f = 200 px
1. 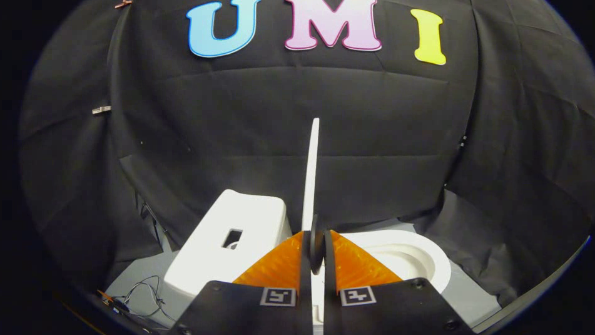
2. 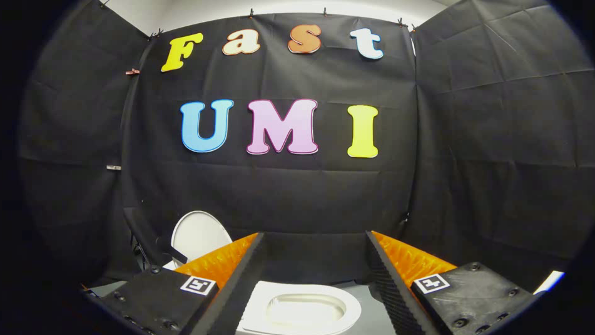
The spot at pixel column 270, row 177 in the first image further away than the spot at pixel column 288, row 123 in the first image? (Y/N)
Y

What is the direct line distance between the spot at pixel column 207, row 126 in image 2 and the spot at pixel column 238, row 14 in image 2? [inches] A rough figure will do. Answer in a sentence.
It comes to 38 inches.

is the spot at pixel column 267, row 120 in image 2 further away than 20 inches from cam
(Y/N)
Y

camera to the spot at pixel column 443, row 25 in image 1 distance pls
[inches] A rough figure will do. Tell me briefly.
About 19 inches.

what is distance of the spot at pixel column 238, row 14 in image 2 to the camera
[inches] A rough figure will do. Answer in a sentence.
Its depth is about 38 inches.

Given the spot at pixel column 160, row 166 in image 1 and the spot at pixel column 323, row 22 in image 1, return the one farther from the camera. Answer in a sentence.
That's the spot at pixel column 160, row 166 in image 1.

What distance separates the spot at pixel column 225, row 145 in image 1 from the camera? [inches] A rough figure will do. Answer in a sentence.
The camera is 34 inches from the spot at pixel column 225, row 145 in image 1.

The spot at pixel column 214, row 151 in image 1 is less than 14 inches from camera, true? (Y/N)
N

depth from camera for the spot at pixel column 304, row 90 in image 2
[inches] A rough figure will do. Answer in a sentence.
It's roughly 40 inches from the lens.

